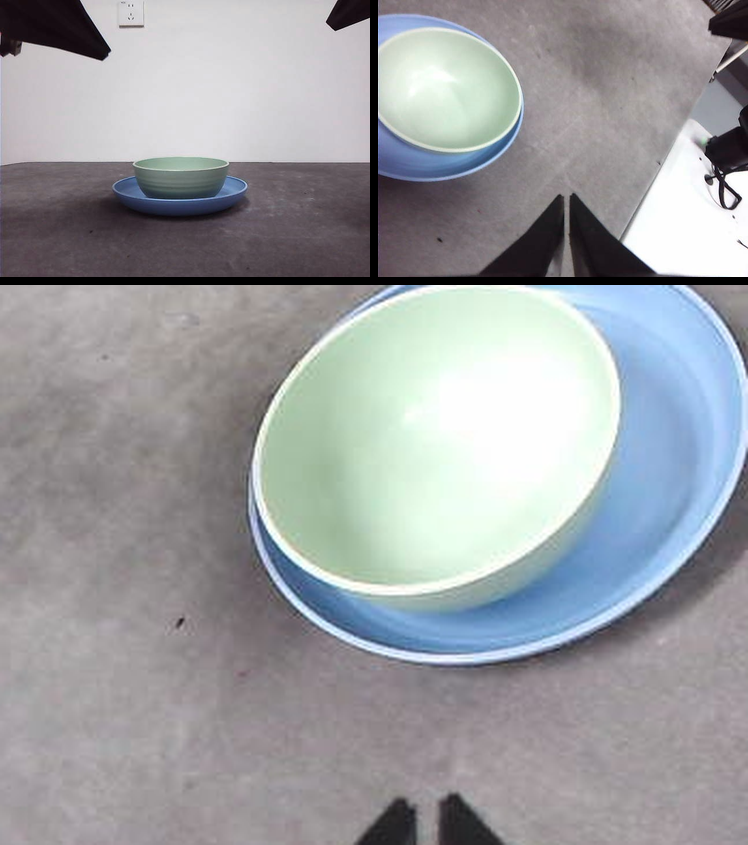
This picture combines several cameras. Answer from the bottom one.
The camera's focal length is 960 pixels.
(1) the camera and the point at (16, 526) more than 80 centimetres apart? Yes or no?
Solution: No
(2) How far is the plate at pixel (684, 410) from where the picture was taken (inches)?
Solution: 14.8 inches
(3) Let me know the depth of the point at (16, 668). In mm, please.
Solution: 430 millimetres
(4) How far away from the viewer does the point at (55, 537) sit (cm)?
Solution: 46.5 centimetres
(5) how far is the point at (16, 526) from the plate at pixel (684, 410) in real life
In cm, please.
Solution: 31.4 centimetres
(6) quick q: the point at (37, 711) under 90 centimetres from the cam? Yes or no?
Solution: Yes
